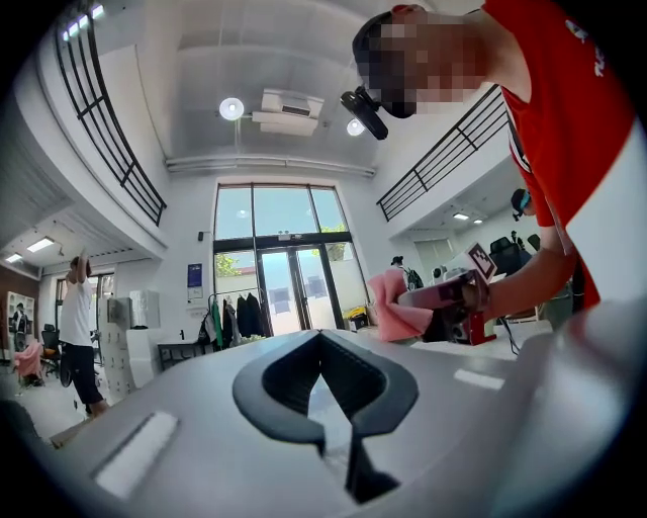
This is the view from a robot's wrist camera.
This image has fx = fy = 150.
Compare the depth of the spot at (431, 253) and the spot at (195, 187); which is closer to the camera?
Answer: The spot at (195, 187).
Can you tell me which is farther away, the spot at (293, 170) or the spot at (447, 176)?
Answer: The spot at (293, 170).
How far from the camera would you say the spot at (180, 268) is?
Answer: About 240 cm.
distance from camera to the spot at (311, 192)?
Answer: About 455 cm.
I'm wondering how far the spot at (431, 253) is from the spot at (195, 187).
Answer: About 813 cm.
The spot at (180, 268) is how far from the spot at (311, 192)?
Answer: About 400 cm.
From where this photo was taken, how far away is the spot at (374, 325)?
Answer: About 317 cm.
From the spot at (293, 170), how far is the spot at (447, 176)?
Answer: About 413 cm.
